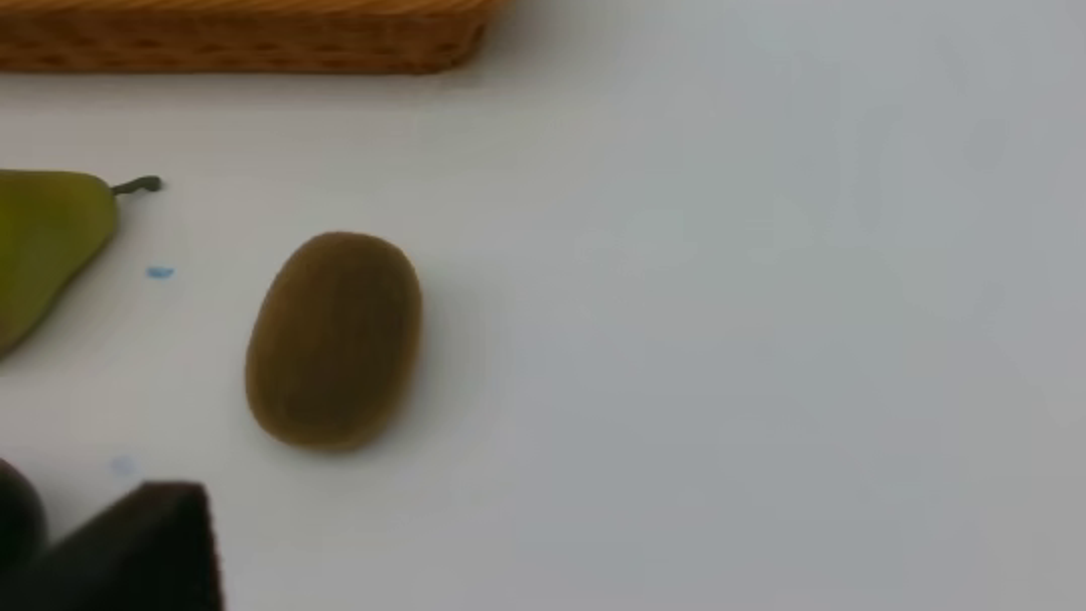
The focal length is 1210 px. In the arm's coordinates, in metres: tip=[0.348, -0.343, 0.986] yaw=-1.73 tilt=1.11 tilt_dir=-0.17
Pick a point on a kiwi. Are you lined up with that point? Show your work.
Kiwi: at (331, 339)
Going straight down, the gripper lands: below the picture
Offset right in the picture ≈ -0.103 m
Offset up in the picture ≈ 0.186 m
Picture right, in the arm's axes = (cos(yaw), sin(yaw)) = (cos(-1.73), sin(-1.73)) = (-0.159, -0.987)
Picture up, in the arm's axes = (-sin(yaw), cos(yaw)) = (0.987, -0.159)
Move = offset right * picture right + offset up * picture up = -0.103 * (-0.159, -0.987) + 0.186 * (0.987, -0.159) = (0.200, 0.072) m
New position = tip + move = (0.348, -0.343) + (0.200, 0.072) = (0.548, -0.271) m
Distance to move = sqrt(0.200^2 + 0.072^2) = 0.213 m
Lined up (within 0.02 m)? 0.213 >= 0.02, so no
